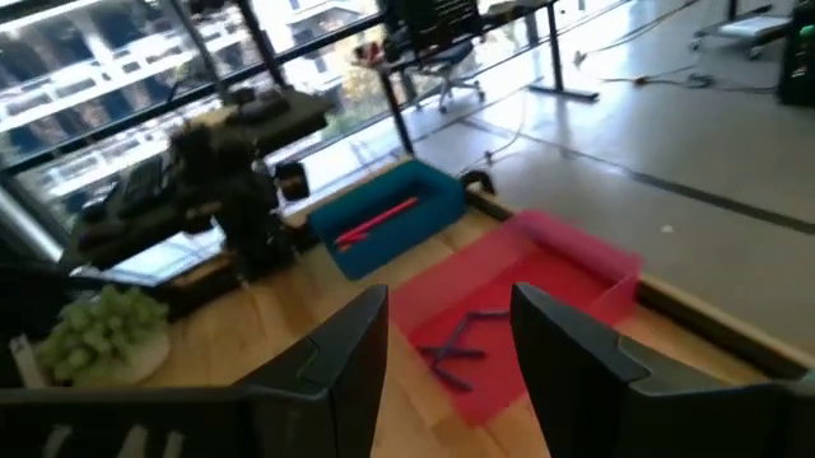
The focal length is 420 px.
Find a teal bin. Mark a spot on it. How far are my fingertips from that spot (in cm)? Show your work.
Where the fingertips would meet: pixel (455, 301), depth ~ 10.9 cm
Teal bin: pixel (414, 180), depth ~ 86.8 cm
Ahead = object depth - fingertip depth = 86.8 - 10.9 = 75.9 cm
Right of the fingertips ~ -1.3 cm
Down from the fingertips ~ -12.5 cm
Straight-line distance = sqrt(ahead**2 + right**2 + down**2) = sqrt(75.9**2 + (-1.3)**2 + (-12.5)**2) = 76.9 cm
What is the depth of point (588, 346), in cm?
7.1
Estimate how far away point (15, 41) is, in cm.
268.3
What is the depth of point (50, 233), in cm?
283.7
